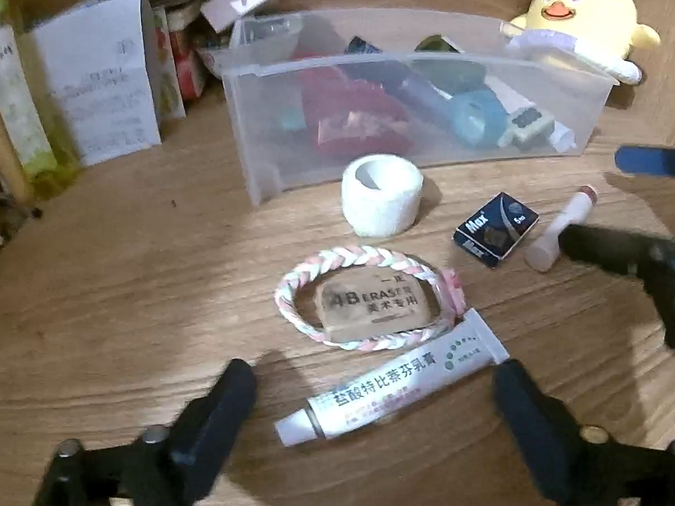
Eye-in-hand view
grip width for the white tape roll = 3.7 centimeters
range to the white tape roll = 15.5 centimeters
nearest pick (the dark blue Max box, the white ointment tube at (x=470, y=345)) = the white ointment tube
